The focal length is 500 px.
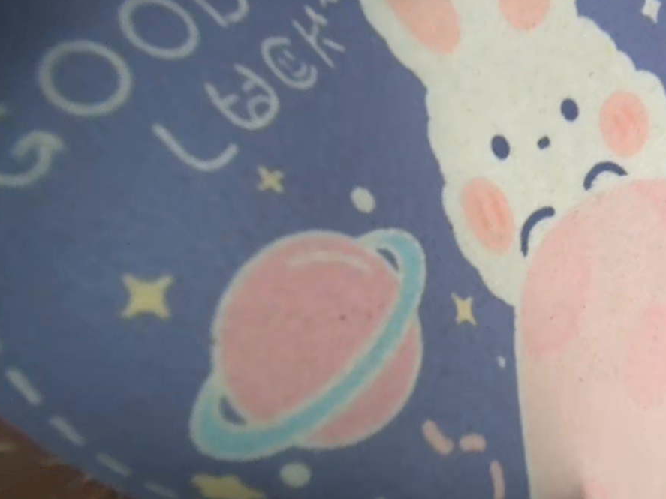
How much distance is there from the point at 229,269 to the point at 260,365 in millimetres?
16

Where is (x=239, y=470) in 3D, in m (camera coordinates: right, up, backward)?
(-0.015, -0.035, -0.094)

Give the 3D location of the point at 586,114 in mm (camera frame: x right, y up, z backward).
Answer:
(57, 29, -105)

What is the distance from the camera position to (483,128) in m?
0.10

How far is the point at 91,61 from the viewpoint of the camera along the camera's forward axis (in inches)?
3.53

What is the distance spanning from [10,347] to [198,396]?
0.03 meters

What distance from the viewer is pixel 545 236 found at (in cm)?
10.3

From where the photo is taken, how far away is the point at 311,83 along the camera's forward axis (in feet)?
0.31

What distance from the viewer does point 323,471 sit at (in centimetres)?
9.6

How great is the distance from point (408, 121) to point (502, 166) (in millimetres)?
22

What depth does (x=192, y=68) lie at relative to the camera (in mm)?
92

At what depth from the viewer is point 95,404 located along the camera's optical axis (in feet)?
0.30

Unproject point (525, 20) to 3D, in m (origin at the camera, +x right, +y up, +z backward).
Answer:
(0.041, 0.047, -0.103)

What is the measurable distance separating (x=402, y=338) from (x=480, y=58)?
56mm

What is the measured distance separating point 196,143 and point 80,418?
1.71 inches

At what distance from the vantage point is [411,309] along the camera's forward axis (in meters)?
0.10

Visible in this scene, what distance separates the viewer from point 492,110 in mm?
102

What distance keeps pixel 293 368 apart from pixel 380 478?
2.6 cm
